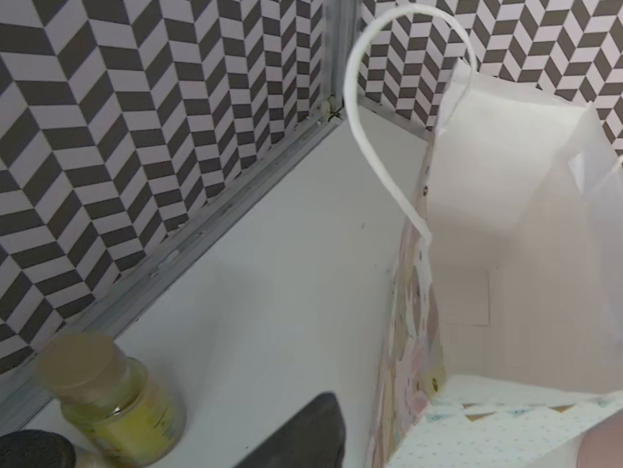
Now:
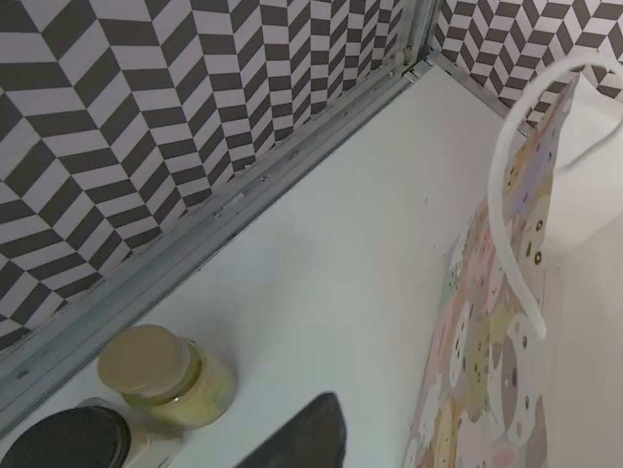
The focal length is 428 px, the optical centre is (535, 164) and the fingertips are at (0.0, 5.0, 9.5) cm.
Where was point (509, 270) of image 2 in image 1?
[404, 208]
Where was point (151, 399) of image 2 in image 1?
[92, 407]
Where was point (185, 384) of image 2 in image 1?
[126, 395]
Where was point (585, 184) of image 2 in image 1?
[496, 165]
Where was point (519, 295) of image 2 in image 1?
[414, 222]
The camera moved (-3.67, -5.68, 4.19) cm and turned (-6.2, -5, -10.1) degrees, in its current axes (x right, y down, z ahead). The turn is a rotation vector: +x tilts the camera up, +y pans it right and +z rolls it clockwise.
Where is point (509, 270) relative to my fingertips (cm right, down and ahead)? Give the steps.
Match in image 1: (404, 208)
Lens distortion: small
Without the rotation = (404, 208) rotated by (6.2, 5, 10.1) degrees = (443, 141)
Parallax in y = 141 - 270 = -129 px
Pixels from centre = 141 - 164 = -23 px
Depth = (focal length * move down - pixels from centre * move ahead) / parallax = (428 * (-5.68) - (-23) * 4.19) / (-129) = (-2431.04 - (-96.37)) / (-129) = -2334.67 / (-129) = 18.1 cm
Right of the camera: about -1.1 cm
Down from the camera: about 4.2 cm
Offset = (right, down, depth) - fingertips = (-1.1, 4.2, 18.1) - (0.0, 5.0, 9.5) = (-1.1, -0.8, 8.6) cm
Would closing now pinch that exact spot? no
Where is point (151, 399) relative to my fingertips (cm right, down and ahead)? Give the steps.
Match in image 1: (92, 407)
Lens distortion: small
Without the rotation = (92, 407) rotated by (6.2, 5, 10.1) degrees = (152, 266)
Parallax in y = 266 - 399 = -133 px
Pixels from centre = 266 - 164 = 102 px
Depth = (focal length * move down - pixels from centre * move ahead) / parallax = (428 * (-5.68) - 102 * 4.19) / (-133) = (-2431.04 - 427.38) / (-133) = -2858.42 / (-133) = 21.5 cm
Right of the camera: about -19.5 cm
Down from the camera: about 11.0 cm
Offset = (right, down, depth) - fingertips = (-19.5, 11.0, 21.5) - (0.0, 5.0, 9.5) = (-19.5, 6.0, 12.0) cm
Would closing now pinch that exact spot? no
